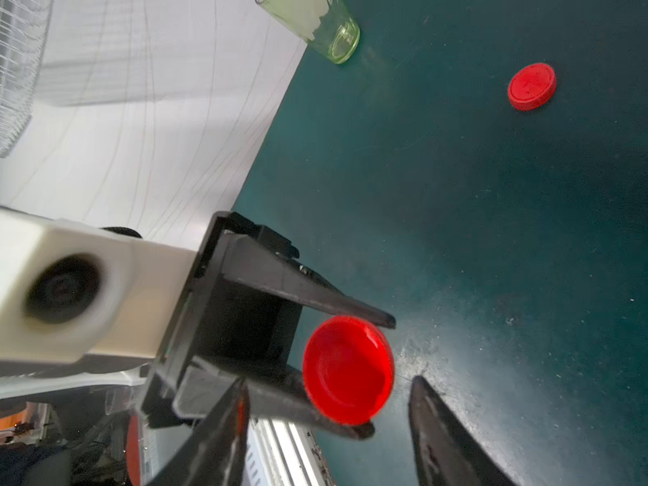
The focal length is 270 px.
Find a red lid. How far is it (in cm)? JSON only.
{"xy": [534, 83], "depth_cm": 23.5}
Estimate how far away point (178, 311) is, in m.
0.132
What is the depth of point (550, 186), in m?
0.222
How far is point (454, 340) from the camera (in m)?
0.248
